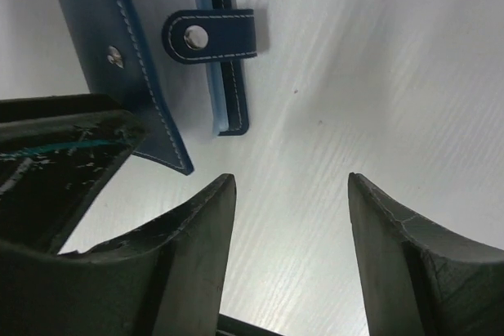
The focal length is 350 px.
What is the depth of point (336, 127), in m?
0.188
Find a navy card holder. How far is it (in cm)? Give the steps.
Pixel: (205, 35)
Opposite edges: (82, 69), (252, 12)
Size in the image = √((252 − 82)² + (69 − 12)²) = 179 px
Real size ≈ 7.7 cm
Distance = focal length × real size ÷ size in the image = 350 × 7.7 ÷ 179 = 15.1 cm
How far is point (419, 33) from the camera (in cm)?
16.6
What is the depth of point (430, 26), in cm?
16.5
